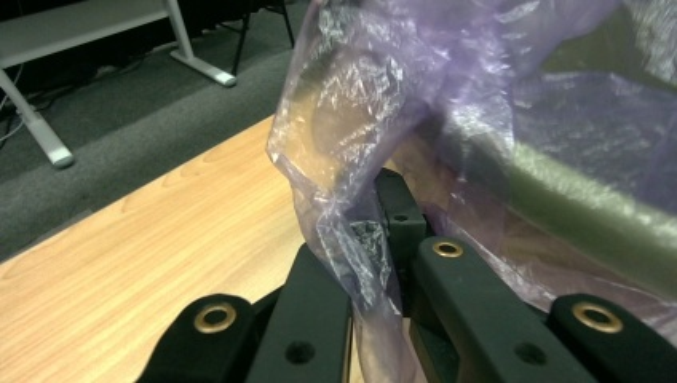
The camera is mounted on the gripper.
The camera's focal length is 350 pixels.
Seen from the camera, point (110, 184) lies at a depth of 1.23 m.
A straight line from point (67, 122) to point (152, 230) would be 1.57 m long.
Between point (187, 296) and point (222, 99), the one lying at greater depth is point (222, 99).
